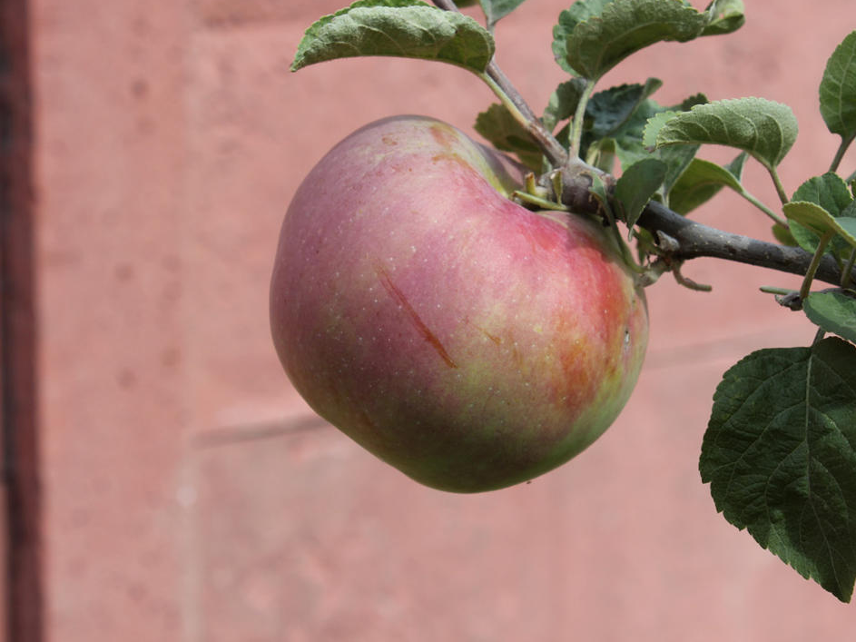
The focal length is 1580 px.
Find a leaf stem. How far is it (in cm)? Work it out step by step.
Location: (580, 120)
Endpoints: (569, 161), (589, 79)
Size in the image = √((589 - 569)² + (161 - 79)²) = 84 px
Actual size ≈ 1.8 cm
Distance from the camera = focal length × actual size / size in the image = 1580 × 1.8 / 84 = 33.9 cm
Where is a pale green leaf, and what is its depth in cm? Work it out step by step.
Location: (398, 35)
Endpoints: (307, 33), (490, 35)
Size in the image = √((490 - 307)² + (35 - 33)²) = 183 px
Actual size ≈ 3.5 cm
Distance from the camera = focal length × actual size / size in the image = 1580 × 3.5 / 183 = 30.2 cm
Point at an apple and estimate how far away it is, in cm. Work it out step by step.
Location: (452, 309)
Endpoints: (302, 186), (602, 430)
Size in the image = √((602 - 302)² + (430 - 186)²) = 387 px
Actual size ≈ 8.0 cm
Distance from the camera = focal length × actual size / size in the image = 1580 × 8.0 / 387 = 32.7 cm
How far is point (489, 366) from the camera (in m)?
0.322
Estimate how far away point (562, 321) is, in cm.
32.7
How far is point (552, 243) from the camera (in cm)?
33.2
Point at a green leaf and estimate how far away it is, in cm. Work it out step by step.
Location: (801, 456)
Endpoints: (782, 349), (835, 596)
Size in the image = √((835 - 782)² + (596 - 349)²) = 253 px
Actual size ≈ 4.9 cm
Distance from the camera = focal length × actual size / size in the image = 1580 × 4.9 / 253 = 30.6 cm
